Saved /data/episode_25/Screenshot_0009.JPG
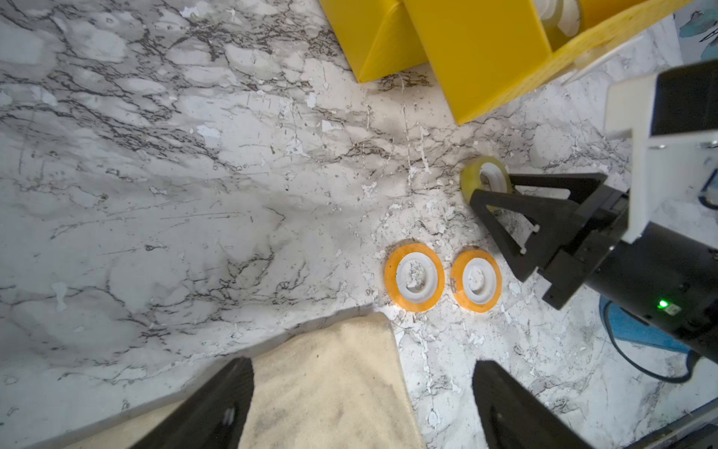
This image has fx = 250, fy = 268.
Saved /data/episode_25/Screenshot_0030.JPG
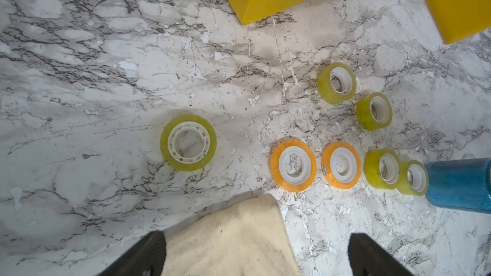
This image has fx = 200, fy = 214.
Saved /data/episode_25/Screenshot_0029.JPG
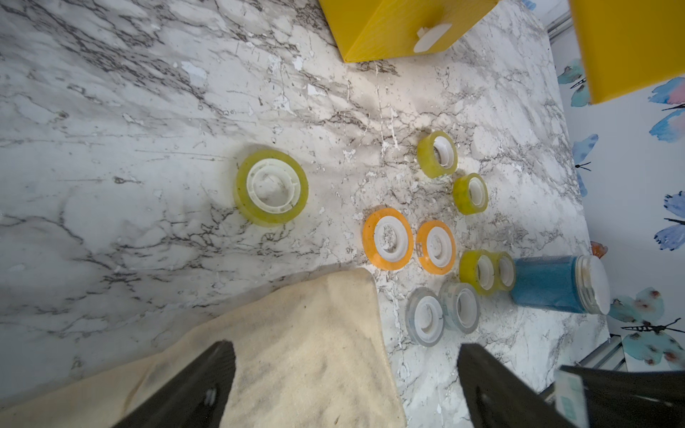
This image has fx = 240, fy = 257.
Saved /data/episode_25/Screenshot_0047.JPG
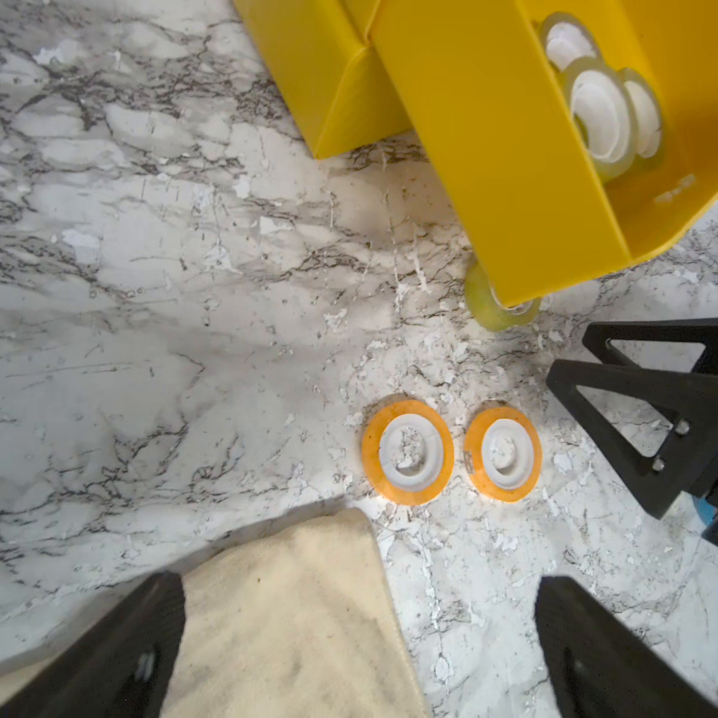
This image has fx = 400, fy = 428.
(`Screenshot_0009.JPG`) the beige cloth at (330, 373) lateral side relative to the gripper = left
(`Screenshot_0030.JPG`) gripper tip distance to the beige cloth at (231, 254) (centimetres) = 10.4
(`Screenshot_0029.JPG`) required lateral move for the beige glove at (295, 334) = left
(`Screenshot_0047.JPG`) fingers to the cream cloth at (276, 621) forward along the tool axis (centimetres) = 5.5
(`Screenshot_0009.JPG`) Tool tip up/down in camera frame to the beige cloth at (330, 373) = down
